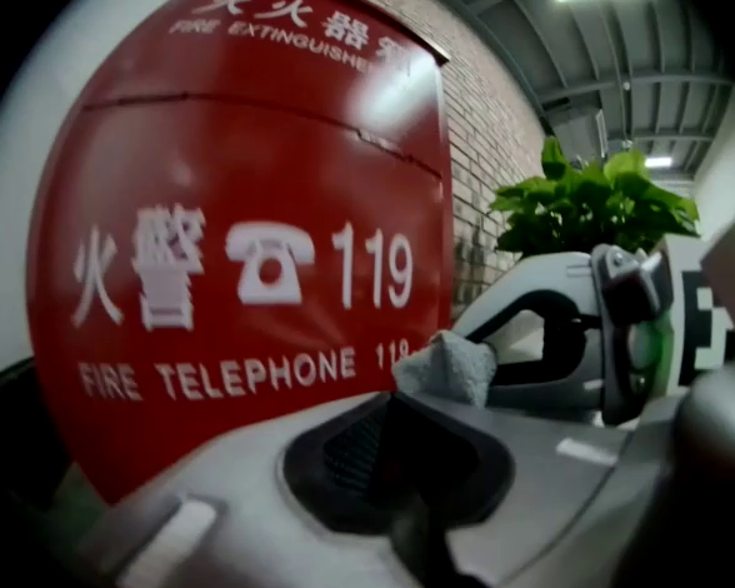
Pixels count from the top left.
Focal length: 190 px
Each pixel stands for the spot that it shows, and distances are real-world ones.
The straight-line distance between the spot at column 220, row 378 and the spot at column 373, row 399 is 8.8 centimeters.
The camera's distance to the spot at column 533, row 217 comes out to 34.5 centimeters.
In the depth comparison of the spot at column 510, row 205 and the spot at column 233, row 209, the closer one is the spot at column 233, row 209.
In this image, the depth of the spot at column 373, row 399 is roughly 9.5 centimeters.
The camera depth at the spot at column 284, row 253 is 10.3 centimeters.
